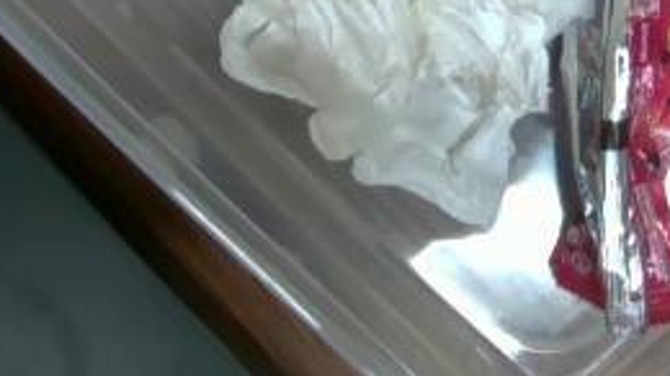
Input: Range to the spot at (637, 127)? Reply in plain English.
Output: The spot at (637, 127) lies at roughly 10.6 inches from the camera.
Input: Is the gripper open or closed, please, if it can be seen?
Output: No gripper is clearly visible
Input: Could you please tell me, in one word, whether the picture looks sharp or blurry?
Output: Blurry
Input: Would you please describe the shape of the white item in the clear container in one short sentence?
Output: It is an irregular, crumpled bundle with many folds.
